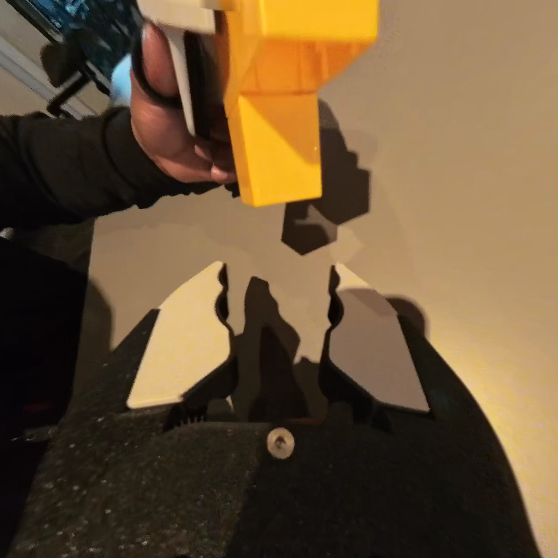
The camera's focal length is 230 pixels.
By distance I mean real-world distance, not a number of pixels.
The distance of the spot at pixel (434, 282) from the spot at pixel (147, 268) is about 257 millimetres.
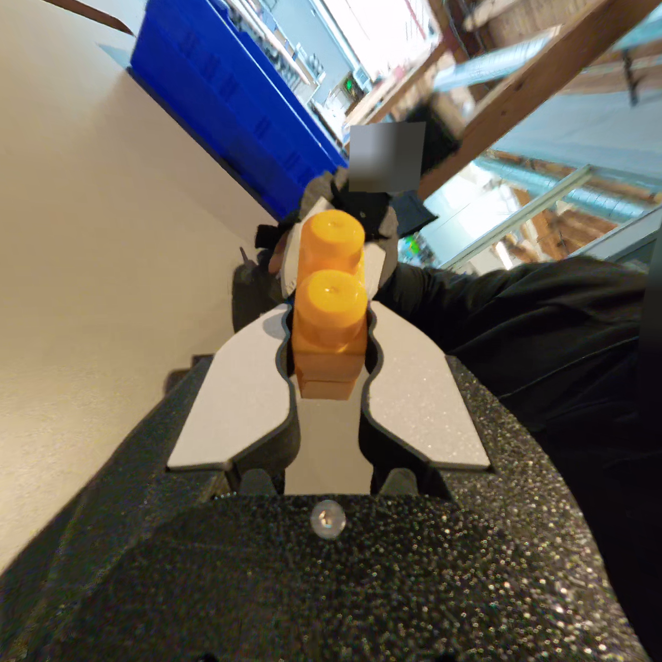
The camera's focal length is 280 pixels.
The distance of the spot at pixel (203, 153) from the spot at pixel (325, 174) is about 182 millimetres.
